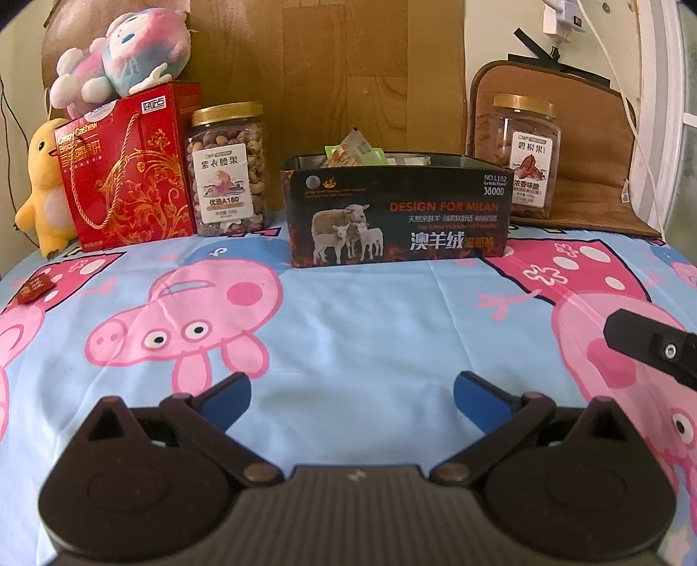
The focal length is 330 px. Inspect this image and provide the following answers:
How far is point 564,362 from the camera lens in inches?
6.48

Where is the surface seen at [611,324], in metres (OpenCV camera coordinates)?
(0.109, 0.011, 0.106)

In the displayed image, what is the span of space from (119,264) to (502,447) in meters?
0.385

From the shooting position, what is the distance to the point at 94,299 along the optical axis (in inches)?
9.21

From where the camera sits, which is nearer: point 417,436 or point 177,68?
point 417,436

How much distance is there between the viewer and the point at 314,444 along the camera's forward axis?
134 mm

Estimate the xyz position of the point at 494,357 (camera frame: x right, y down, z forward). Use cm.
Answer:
(8.1, 3.4, 17.5)

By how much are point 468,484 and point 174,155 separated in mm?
395

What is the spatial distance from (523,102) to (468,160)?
0.410ft

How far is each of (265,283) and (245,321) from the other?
5.0 cm

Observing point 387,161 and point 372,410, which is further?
point 387,161

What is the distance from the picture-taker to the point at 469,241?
27.4 centimetres

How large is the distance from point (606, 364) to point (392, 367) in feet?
0.464

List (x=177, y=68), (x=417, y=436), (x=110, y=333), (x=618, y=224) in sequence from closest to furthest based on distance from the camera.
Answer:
(x=417, y=436)
(x=110, y=333)
(x=177, y=68)
(x=618, y=224)

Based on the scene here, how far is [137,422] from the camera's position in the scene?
0.068 meters

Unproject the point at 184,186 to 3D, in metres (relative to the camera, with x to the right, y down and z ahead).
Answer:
(-0.203, -0.133, 0.327)

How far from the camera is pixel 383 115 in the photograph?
0.417 metres

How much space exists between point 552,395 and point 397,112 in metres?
0.423

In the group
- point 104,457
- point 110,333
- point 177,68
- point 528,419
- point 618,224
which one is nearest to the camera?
point 104,457

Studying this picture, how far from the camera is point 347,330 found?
0.656ft

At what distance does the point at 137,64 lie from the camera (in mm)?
240

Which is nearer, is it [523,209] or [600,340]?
[600,340]

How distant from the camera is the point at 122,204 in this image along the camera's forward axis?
32.2cm
